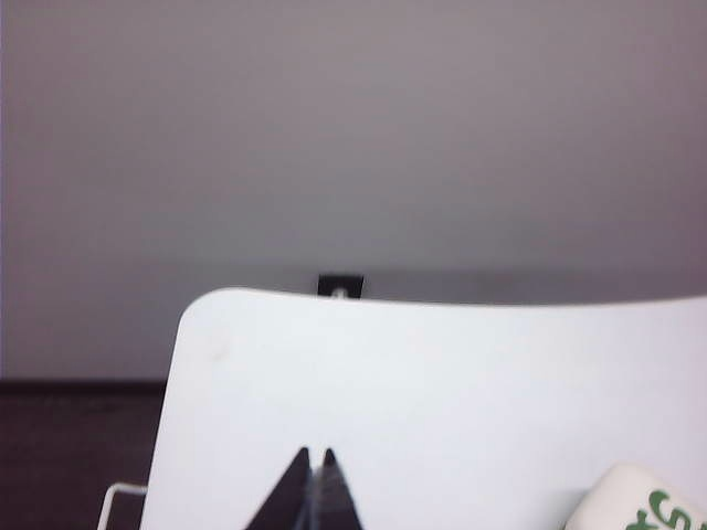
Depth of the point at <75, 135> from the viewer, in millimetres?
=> ~688 mm.
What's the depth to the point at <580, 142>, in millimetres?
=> ~781 mm.
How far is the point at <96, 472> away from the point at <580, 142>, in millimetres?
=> ~1086 mm.
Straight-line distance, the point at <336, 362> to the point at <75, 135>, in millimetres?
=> ~512 mm.
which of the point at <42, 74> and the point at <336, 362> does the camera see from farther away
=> The point at <42, 74>.
